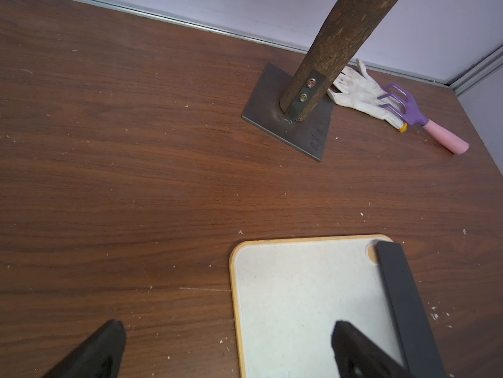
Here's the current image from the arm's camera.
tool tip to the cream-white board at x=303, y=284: 18.5cm
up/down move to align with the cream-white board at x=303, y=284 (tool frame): down by 10.8cm
